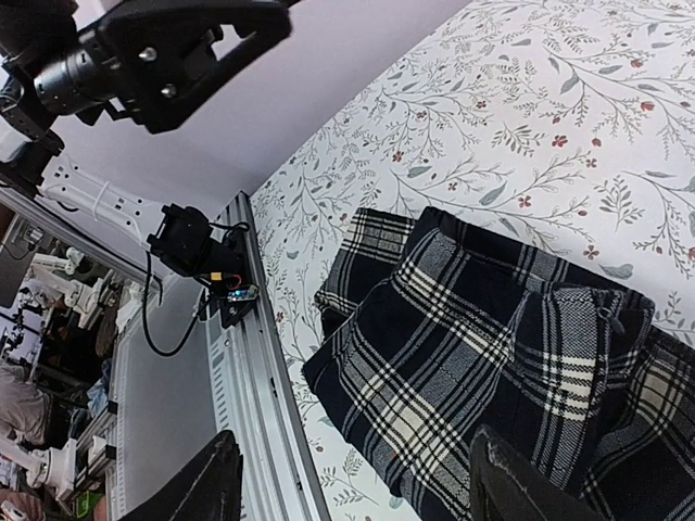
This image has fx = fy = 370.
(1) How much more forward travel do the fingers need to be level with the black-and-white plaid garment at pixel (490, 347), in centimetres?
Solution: 10.6 cm
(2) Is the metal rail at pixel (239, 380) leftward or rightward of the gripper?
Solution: left
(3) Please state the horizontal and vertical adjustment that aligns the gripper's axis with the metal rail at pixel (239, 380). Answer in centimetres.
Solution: left 14.0 cm / down 24.1 cm
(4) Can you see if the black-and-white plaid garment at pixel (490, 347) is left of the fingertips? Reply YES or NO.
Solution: NO
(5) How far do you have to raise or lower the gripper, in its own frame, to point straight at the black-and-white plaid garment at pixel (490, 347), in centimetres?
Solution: down 5.3 cm
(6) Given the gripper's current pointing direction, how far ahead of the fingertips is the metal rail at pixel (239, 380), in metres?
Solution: 0.272 m
